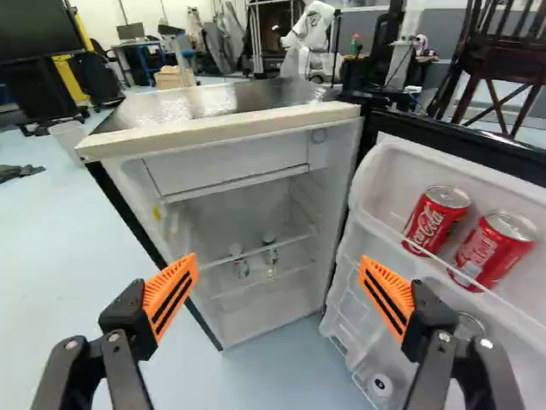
far object pixel x=129, y=123 vs pixel x=112, y=71 - pixel x=112, y=71
far object pixel x=61, y=269 vs the fridge seen at x=328, y=115 - pixel x=61, y=269
far object pixel x=89, y=153 vs pixel x=92, y=96 - pixel x=92, y=96
